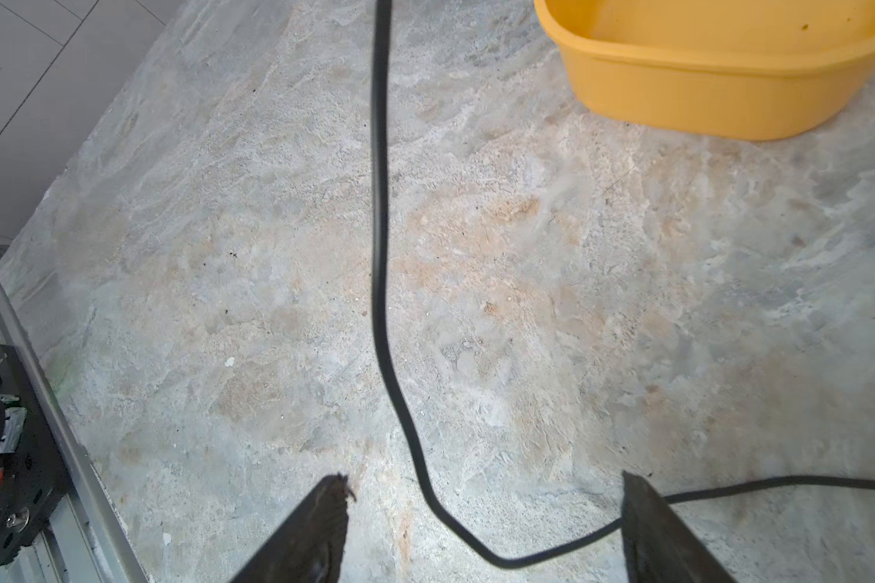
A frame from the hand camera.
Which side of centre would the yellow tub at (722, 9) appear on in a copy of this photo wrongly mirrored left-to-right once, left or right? Left.
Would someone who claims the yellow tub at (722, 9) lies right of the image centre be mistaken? No.
